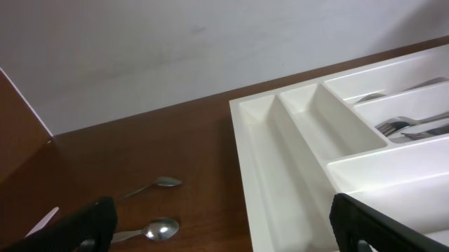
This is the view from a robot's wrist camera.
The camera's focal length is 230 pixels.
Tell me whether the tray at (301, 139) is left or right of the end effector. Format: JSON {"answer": "right"}
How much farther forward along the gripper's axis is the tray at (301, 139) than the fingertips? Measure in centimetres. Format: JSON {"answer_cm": 20.2}
